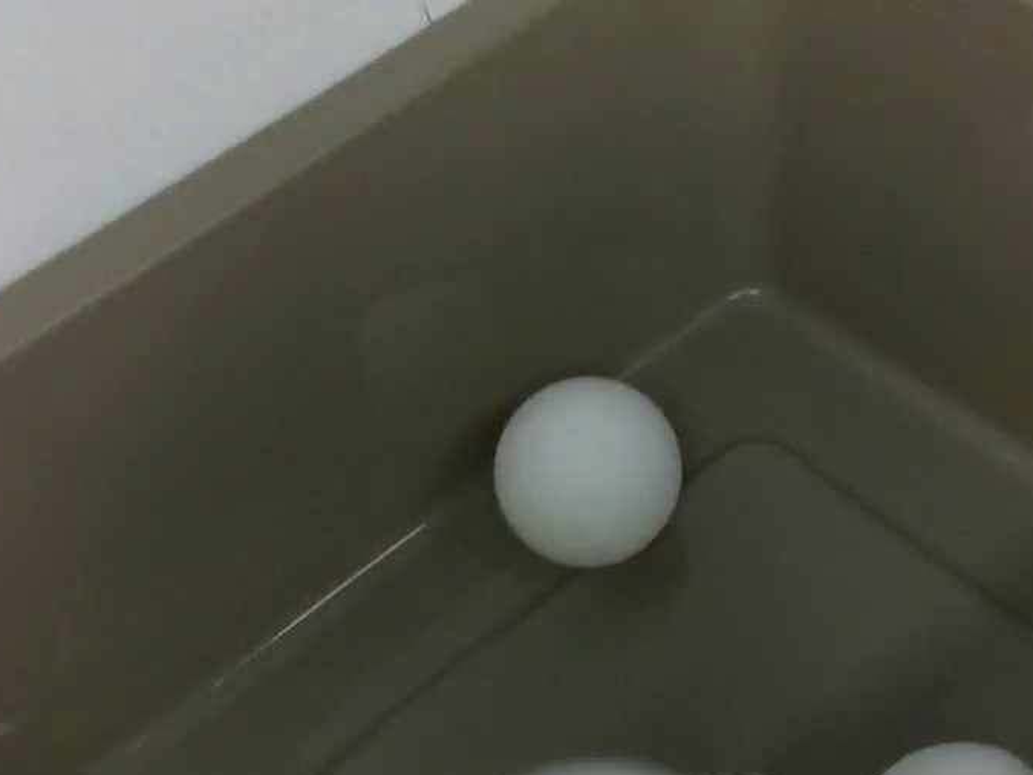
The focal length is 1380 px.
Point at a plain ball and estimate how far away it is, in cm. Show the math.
Pixel: (585, 457)
Endpoints: (588, 377), (588, 567)
Size in the image = 567 - 377 = 190 px
Real size ≈ 4.2 cm
Depth = focal length * real size / size in the image = 1380 * 4.2 / 190 = 30.5 cm
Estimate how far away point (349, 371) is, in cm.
26.8
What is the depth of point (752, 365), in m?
0.341
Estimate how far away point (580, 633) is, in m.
0.303
